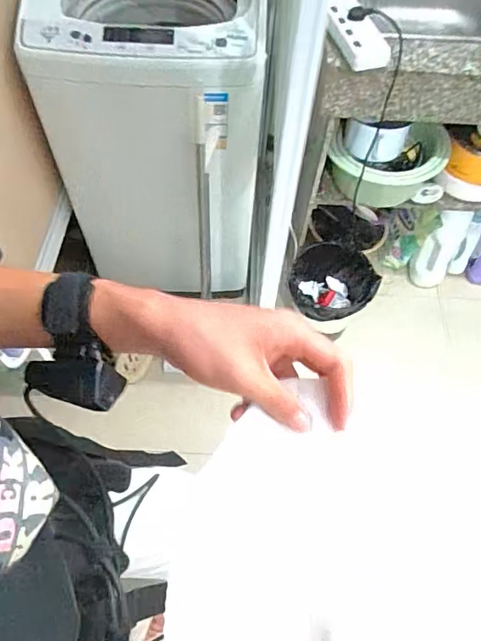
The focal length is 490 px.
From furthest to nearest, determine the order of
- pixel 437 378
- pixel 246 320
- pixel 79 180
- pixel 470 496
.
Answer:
pixel 437 378
pixel 470 496
pixel 79 180
pixel 246 320

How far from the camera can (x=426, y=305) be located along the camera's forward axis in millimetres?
1718

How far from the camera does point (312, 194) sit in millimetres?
1335

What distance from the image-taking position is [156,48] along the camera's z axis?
96.2cm

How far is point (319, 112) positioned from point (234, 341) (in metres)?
0.973

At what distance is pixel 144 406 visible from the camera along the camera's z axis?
1.496 m

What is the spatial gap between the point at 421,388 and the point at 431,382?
3.8 cm

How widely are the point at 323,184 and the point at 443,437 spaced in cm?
95.8

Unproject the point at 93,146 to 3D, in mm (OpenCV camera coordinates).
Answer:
(-343, -399, 1167)

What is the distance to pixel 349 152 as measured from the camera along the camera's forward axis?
48.70 inches

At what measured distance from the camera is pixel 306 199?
1369mm

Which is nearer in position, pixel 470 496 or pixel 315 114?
pixel 315 114

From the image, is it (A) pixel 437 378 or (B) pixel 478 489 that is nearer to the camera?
(B) pixel 478 489

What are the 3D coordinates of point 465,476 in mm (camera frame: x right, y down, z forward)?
(746, 521, 1578)

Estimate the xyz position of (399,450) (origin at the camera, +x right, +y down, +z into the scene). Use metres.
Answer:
(0.551, 0.455, 1.652)

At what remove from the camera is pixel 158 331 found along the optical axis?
0.310 m

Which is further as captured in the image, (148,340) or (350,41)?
(350,41)

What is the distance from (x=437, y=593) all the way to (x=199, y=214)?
1.286 m

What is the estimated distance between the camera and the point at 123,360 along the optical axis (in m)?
1.486

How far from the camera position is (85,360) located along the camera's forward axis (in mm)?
333

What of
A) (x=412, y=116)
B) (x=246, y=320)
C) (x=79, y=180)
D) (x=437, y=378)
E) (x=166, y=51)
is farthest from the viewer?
(x=437, y=378)

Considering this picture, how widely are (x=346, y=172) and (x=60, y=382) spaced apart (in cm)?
110.1

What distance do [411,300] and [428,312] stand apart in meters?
0.075
